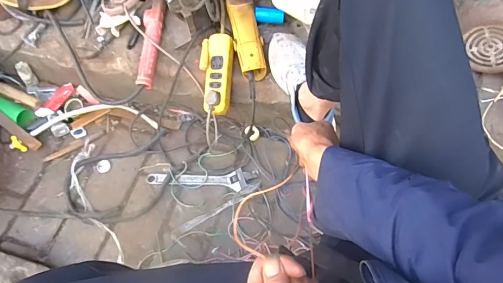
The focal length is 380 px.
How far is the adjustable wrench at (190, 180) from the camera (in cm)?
97.9
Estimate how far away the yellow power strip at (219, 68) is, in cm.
91.8
